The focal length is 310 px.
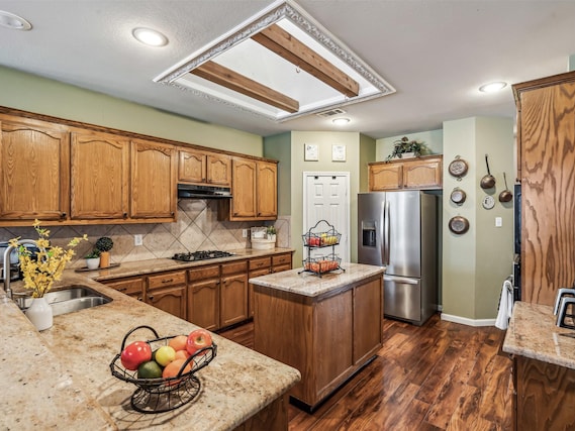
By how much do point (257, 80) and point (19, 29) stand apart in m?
1.78

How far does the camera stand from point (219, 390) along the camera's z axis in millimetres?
938

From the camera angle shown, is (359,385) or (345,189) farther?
(345,189)

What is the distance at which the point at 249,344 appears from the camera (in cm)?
323

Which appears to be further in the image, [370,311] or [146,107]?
[146,107]

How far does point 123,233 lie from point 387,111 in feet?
10.8

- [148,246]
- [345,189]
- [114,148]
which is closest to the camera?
[114,148]

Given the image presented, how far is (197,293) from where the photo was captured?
131 inches

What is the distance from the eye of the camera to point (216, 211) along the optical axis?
4260 mm

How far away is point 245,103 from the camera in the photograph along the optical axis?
348 cm

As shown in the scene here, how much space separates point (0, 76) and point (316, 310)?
3.15 metres

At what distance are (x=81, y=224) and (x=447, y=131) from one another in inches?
167

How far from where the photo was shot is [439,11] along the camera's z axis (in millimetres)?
1798

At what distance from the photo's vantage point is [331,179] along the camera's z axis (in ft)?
14.8

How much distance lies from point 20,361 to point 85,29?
210cm

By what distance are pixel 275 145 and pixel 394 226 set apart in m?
2.13

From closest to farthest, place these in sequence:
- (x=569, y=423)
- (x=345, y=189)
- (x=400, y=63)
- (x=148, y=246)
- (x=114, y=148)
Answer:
(x=569, y=423) < (x=400, y=63) < (x=114, y=148) < (x=148, y=246) < (x=345, y=189)

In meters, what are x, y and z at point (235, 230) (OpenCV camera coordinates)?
(-0.74, 0.22, 4.46)

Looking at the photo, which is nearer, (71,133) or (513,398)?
(513,398)

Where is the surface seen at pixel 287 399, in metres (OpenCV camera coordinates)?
(0.00, 0.63, 1.05)

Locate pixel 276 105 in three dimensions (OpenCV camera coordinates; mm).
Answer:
(-116, -1184, 3290)

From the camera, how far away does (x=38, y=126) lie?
2.56m

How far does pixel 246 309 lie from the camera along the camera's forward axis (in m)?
3.84
